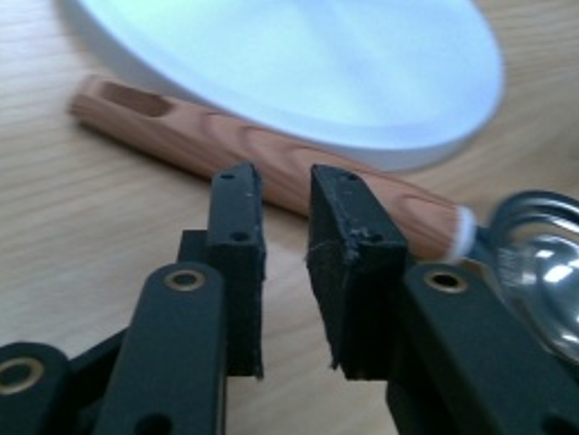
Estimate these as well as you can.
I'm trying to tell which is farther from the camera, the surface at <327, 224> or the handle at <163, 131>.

the handle at <163, 131>

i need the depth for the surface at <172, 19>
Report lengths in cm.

16.9 centimeters

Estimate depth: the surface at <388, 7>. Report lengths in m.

0.234 meters

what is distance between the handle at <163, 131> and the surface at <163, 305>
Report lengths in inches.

3.3 inches

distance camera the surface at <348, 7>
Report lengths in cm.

22.0 centimeters

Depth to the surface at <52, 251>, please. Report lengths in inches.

4.6 inches

